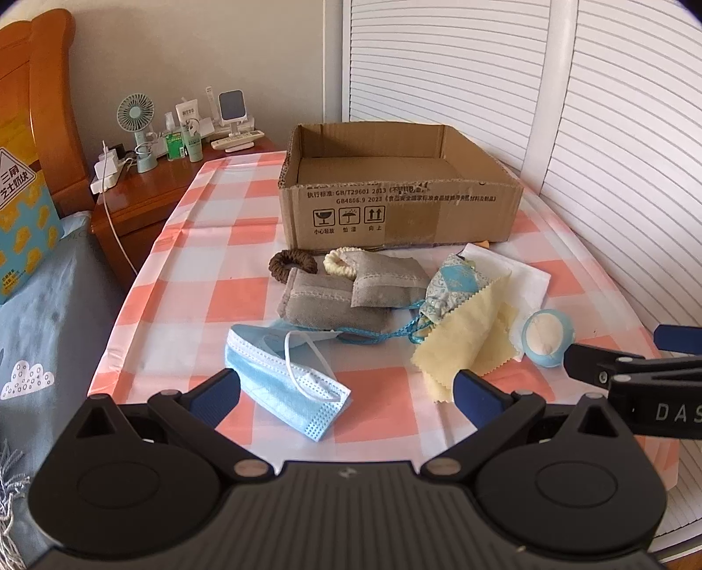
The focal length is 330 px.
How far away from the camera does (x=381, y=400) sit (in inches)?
8.66

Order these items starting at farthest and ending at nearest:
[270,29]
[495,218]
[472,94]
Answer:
[270,29], [472,94], [495,218]

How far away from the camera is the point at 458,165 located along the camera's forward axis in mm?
462

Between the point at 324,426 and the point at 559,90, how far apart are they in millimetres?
570

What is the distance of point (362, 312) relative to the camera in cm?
26.1

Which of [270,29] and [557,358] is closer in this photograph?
[557,358]

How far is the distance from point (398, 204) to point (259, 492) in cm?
28.9

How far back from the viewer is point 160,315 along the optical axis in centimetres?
27.7

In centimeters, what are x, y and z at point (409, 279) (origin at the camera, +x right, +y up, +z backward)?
(5.4, 1.3, -28.0)

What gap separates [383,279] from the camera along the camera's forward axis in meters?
0.269

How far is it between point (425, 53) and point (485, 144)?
28.4cm

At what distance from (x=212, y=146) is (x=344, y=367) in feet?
2.543

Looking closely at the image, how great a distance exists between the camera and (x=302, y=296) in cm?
26.3

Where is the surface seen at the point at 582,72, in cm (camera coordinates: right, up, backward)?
(36.2, 34.1, -31.1)

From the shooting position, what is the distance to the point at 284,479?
5.5 centimetres

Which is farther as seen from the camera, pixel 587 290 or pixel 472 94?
pixel 472 94

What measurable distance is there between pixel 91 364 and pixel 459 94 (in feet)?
2.948

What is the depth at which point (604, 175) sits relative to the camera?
36.5cm

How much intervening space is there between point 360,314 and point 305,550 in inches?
8.76

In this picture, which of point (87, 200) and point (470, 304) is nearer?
point (470, 304)

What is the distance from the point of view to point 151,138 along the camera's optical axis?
679 millimetres

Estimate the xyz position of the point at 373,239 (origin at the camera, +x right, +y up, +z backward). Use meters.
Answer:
(0.027, 0.056, -0.331)

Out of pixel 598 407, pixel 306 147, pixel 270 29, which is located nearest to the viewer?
pixel 598 407
